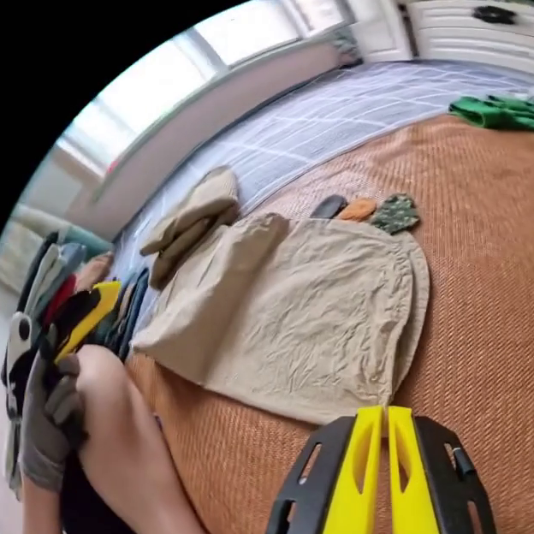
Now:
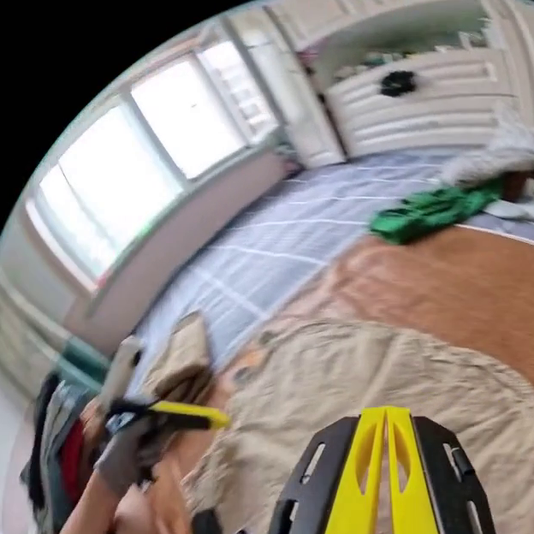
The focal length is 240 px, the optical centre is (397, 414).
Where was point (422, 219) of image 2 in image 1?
[512, 116]
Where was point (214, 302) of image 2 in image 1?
[246, 159]
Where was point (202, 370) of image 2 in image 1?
[229, 208]
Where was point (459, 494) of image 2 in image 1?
on the gripper
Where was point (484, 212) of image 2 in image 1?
out of view
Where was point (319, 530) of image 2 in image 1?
on the gripper
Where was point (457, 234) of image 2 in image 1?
out of view
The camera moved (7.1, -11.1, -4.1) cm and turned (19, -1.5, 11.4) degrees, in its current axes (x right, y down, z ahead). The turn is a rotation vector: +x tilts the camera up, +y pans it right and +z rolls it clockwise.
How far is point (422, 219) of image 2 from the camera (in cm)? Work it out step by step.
In image 1: (512, 116)
Lens distortion: too large to triangulate
Estimated depth ≈ 44.8 cm
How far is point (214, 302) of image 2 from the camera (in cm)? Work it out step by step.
In image 1: (246, 159)
Lens distortion: too large to triangulate
Estimated depth ≈ 65.2 cm
